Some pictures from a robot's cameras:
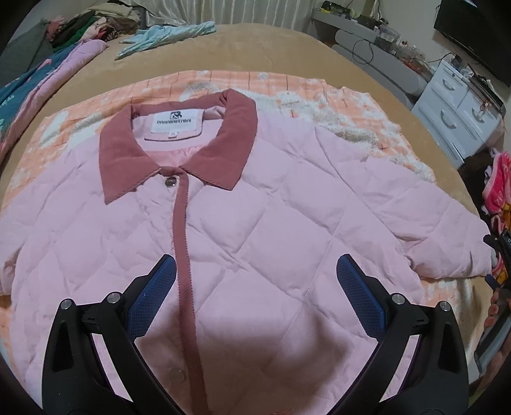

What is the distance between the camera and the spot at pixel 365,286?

2.9in

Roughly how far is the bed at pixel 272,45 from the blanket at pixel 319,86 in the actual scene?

17.8in

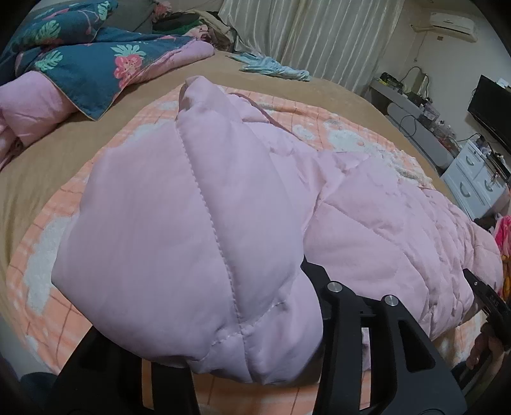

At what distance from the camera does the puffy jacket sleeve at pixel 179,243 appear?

2.0in

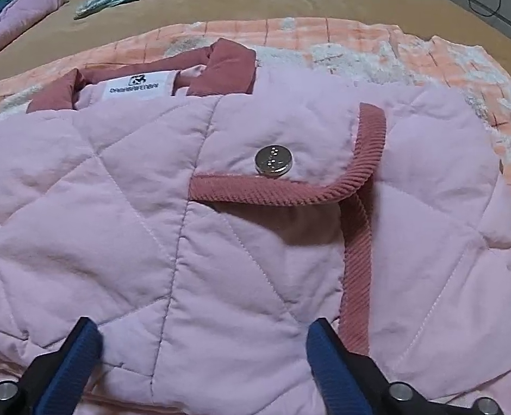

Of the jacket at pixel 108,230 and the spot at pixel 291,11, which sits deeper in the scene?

the spot at pixel 291,11

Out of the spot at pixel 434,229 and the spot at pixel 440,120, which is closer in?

the spot at pixel 434,229

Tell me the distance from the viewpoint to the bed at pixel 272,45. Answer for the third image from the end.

24.0in

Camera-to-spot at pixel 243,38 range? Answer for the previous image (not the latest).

72.7in

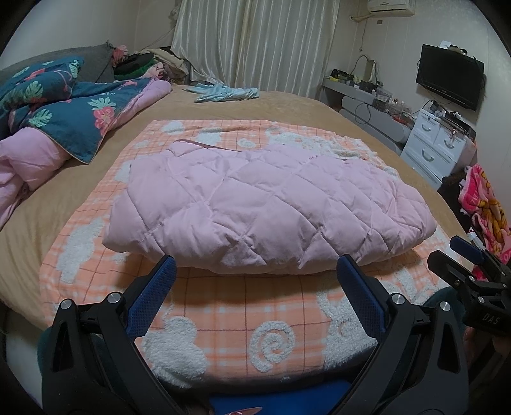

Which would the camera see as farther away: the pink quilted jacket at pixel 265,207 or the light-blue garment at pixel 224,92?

the light-blue garment

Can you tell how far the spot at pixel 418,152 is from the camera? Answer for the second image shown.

31.0in

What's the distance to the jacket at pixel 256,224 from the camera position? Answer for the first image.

7.3in

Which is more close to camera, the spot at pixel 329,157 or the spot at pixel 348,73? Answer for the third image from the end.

the spot at pixel 329,157

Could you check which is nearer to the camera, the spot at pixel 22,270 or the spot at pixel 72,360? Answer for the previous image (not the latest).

the spot at pixel 72,360

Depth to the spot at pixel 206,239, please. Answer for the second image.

2.1in

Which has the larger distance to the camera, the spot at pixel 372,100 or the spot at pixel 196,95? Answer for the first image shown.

the spot at pixel 372,100

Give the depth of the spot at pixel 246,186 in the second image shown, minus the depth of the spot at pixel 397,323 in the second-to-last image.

-2.2in

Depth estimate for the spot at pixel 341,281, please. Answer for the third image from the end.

3.9in

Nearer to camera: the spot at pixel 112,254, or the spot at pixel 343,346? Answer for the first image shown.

the spot at pixel 343,346

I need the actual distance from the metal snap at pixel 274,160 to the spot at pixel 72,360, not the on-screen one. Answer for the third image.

3.8in

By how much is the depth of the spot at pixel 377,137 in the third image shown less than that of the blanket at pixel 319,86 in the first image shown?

9.8in

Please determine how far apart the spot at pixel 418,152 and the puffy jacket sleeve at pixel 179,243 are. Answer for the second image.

48.3in

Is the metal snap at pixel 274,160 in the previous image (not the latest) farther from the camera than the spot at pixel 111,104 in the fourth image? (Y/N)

N

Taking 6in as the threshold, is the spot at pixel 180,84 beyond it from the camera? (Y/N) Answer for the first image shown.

Y

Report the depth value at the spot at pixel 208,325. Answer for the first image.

5.2in

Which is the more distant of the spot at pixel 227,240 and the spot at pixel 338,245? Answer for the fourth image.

the spot at pixel 338,245

